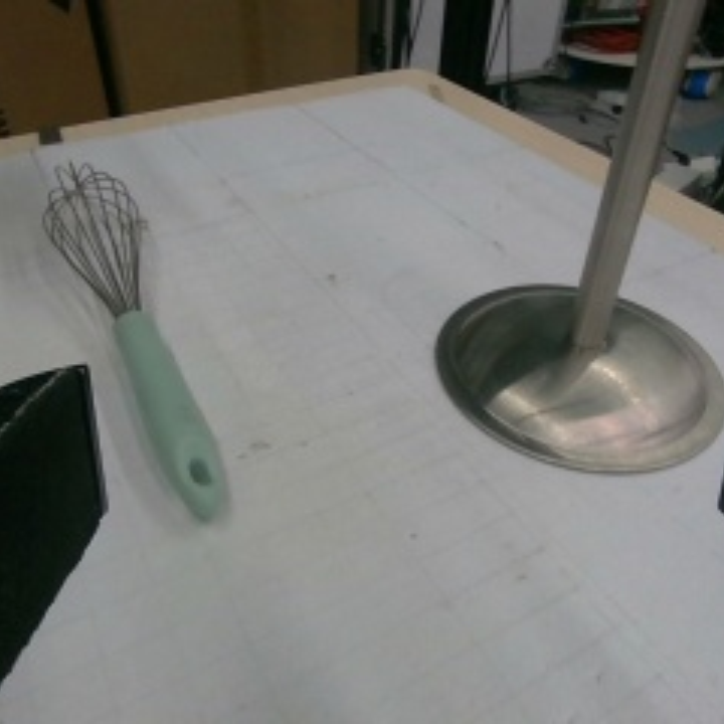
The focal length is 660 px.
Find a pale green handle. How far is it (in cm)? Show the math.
Pixel: (182, 441)
Opposite edges: (145, 427), (193, 403)
Span in pixels = √((193 - 145)² + (427 - 403)²) = 54 px
Physical span ≈ 2.3 cm
Depth = focal length · physical span / span in pixels = 660 · 2.3 / 54 = 28.1 cm
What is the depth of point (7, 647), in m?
0.067
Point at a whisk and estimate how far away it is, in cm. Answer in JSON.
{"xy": [95, 224], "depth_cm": 46.6}
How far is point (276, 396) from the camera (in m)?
0.329
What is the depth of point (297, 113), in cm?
63.9
